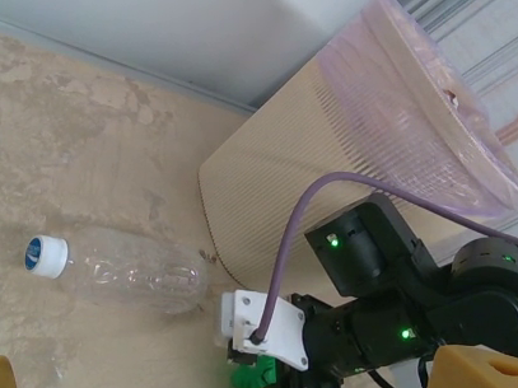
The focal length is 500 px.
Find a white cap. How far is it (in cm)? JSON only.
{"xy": [47, 253], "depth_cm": 36.9}
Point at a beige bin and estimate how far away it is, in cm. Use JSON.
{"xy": [378, 107], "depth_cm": 45.2}
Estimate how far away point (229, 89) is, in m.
0.946
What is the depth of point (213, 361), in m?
0.492
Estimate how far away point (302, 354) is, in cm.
41.1
